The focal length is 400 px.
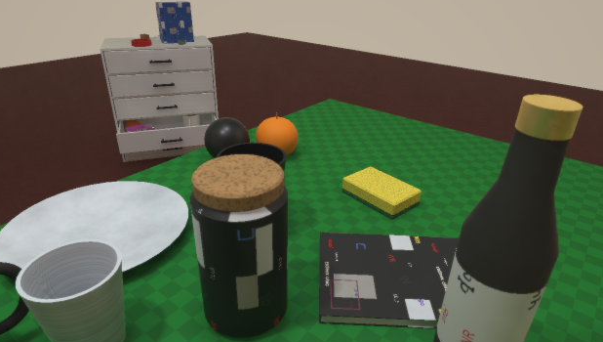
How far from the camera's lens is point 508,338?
271mm

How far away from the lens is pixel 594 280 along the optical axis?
43.2 cm

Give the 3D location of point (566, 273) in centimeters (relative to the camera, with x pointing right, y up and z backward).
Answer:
(29.4, -11.3, -44.2)

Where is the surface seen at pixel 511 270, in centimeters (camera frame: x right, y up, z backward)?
(12.9, -6.1, -24.6)

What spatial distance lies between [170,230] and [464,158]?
505mm

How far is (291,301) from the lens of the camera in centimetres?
39.7

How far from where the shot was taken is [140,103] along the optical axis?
211.6 cm

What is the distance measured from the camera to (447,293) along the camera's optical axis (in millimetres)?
298

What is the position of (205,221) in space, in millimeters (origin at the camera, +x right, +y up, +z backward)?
(-72, -38, -302)

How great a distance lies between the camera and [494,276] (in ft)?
0.829

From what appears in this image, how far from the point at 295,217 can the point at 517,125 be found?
0.337 m

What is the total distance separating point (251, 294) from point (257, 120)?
258.8cm

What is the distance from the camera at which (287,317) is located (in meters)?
0.380

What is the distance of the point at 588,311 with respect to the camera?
393 millimetres

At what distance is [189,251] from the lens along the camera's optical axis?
0.463 meters
